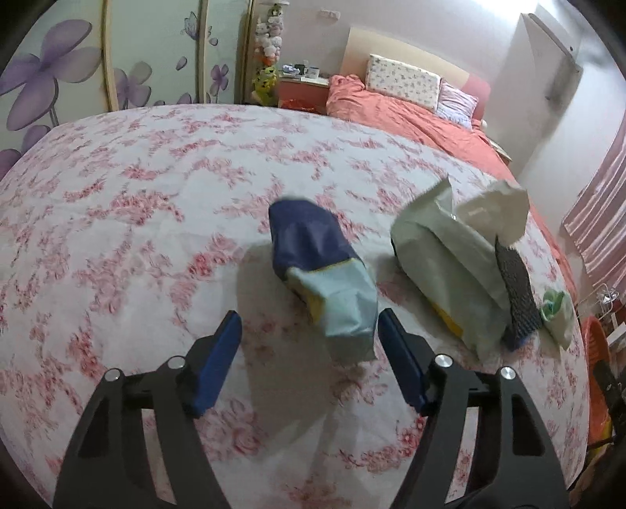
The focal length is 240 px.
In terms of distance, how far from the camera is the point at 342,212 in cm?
20.3

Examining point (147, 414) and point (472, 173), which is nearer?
point (147, 414)

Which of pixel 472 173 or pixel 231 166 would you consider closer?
pixel 231 166

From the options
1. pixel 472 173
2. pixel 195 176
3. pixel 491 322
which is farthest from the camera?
pixel 472 173

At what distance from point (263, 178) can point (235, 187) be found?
2.9 centimetres

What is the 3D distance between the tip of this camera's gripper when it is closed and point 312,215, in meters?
0.057

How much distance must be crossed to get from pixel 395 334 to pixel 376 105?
66.34 inches

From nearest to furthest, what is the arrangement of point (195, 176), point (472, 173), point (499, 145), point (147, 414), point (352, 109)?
1. point (147, 414)
2. point (195, 176)
3. point (472, 173)
4. point (352, 109)
5. point (499, 145)

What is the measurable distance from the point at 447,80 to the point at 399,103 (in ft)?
2.372

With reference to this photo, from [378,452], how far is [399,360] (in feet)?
0.222

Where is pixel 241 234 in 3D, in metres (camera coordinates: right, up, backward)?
(-0.051, 0.015, -0.170)

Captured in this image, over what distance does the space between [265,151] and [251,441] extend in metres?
0.258

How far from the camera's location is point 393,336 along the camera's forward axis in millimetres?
95

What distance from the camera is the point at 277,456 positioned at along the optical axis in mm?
89

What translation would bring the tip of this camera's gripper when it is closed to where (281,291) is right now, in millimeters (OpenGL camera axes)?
(-19, 12, -18)

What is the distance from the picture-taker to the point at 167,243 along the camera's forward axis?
0.503 ft

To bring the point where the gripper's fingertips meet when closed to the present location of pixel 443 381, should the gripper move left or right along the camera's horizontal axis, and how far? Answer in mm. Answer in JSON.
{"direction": "right", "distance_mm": 44}

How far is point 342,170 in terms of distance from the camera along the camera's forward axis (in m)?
0.244

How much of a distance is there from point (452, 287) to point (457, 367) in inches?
3.67

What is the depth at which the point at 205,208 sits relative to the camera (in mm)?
179

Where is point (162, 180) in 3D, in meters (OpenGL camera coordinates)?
(-0.146, 0.073, -0.192)

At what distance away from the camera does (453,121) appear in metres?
1.625

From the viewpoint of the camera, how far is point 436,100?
5.199 feet

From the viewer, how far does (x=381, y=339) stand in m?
0.108

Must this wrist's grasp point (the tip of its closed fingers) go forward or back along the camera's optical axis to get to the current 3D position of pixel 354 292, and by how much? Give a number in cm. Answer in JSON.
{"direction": "back", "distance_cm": 2.8}

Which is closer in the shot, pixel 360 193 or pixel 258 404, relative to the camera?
pixel 258 404

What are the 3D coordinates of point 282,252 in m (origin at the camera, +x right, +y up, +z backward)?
(-0.015, 0.002, -0.118)
